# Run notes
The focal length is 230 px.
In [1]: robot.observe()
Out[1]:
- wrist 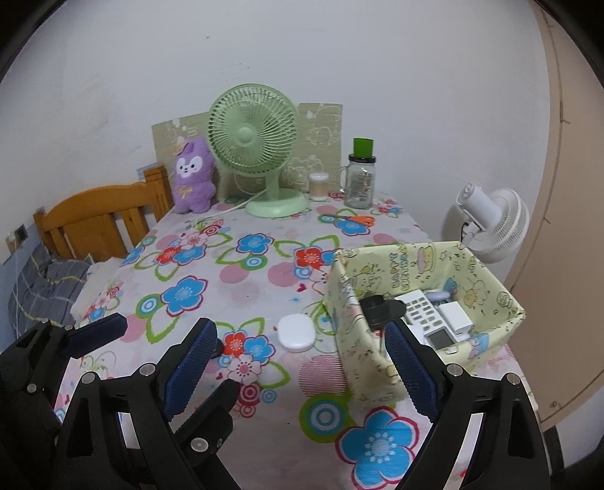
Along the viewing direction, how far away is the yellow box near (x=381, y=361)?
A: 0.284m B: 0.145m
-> B
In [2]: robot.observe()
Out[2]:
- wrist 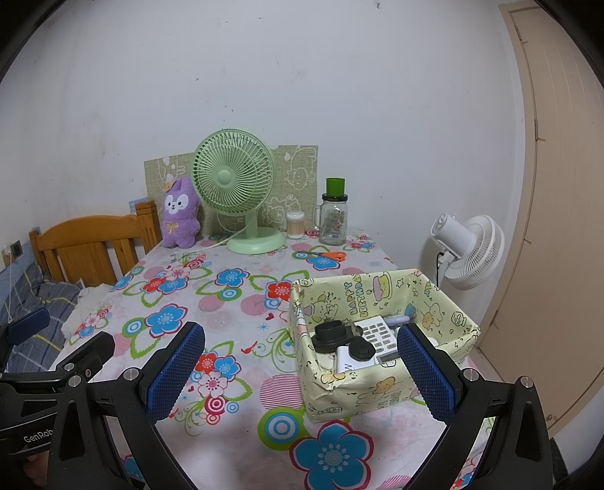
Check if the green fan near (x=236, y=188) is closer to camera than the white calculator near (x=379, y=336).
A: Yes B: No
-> B
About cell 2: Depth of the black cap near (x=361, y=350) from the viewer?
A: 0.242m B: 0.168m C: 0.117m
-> A
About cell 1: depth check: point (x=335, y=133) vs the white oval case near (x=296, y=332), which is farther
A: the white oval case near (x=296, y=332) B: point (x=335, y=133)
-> B
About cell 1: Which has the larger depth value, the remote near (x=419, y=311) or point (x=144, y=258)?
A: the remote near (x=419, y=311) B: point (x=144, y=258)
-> B
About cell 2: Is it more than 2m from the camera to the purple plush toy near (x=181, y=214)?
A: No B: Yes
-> A
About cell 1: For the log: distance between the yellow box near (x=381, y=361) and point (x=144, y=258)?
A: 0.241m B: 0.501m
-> B
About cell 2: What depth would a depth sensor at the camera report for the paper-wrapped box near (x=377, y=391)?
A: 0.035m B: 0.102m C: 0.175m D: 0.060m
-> C
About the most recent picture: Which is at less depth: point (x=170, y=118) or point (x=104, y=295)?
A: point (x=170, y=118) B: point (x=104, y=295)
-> B
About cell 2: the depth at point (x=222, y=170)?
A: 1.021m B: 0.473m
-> B
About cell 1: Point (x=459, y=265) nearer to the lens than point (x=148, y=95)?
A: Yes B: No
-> A
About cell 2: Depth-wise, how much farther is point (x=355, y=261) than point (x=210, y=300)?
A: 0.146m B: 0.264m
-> A
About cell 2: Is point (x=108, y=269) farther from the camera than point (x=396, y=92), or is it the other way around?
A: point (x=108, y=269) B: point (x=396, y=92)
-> A
